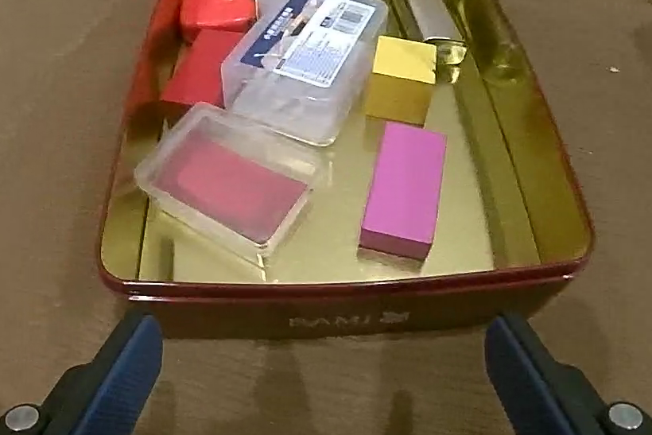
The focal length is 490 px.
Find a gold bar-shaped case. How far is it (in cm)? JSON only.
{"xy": [426, 3], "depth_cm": 26.6}
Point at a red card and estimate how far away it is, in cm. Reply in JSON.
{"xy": [228, 184], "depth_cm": 19.3}
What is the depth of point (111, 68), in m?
0.275
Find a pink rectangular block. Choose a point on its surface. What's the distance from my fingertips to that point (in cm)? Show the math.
Where the fingertips would meet: pixel (329, 304), depth ~ 13.1 cm
Pink rectangular block: pixel (402, 191), depth ~ 20.0 cm
Ahead = object depth - fingertip depth = 20.0 - 13.1 = 6.9 cm
Right of the fingertips ~ 3.0 cm
Down from the fingertips ~ -2.9 cm
Total distance = sqrt(ahead**2 + right**2 + down**2) = sqrt(6.9**2 + 3.0**2 + (-2.9)**2) = 8.1 cm
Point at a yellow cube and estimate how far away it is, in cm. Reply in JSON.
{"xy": [402, 79], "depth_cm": 22.4}
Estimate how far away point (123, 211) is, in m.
0.174
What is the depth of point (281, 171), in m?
0.199
